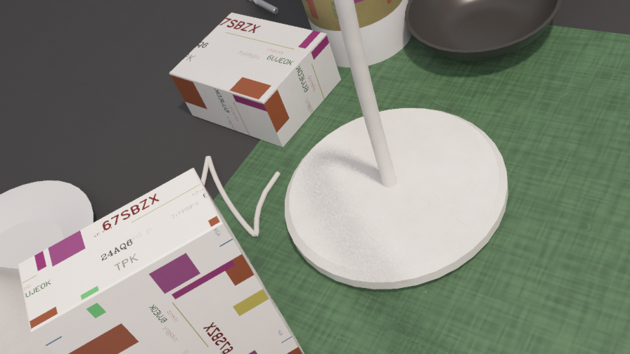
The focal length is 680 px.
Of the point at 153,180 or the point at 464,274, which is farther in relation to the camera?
the point at 153,180

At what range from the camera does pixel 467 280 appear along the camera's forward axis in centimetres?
42.5

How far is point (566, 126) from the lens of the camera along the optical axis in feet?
1.59

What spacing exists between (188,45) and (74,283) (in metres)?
0.44

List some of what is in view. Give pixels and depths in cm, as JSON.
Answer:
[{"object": "box", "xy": [257, 76], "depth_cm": 53.6}]

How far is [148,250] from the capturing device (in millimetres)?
285

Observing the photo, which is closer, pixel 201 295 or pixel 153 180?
pixel 201 295

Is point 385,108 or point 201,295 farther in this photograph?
point 385,108

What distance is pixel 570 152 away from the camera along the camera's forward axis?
1.540 feet

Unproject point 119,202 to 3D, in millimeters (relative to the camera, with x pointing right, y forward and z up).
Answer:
(-161, 562, -21)

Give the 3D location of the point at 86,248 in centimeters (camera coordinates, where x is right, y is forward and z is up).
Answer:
(-9.9, 29.6, -3.1)

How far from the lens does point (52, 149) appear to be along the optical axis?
0.64m

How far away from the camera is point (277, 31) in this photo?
0.57 metres

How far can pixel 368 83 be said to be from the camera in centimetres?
39.7

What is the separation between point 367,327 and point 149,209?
0.18 meters

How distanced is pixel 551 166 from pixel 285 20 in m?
0.32

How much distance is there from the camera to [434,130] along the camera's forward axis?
0.49 meters

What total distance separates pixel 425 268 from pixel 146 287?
193mm
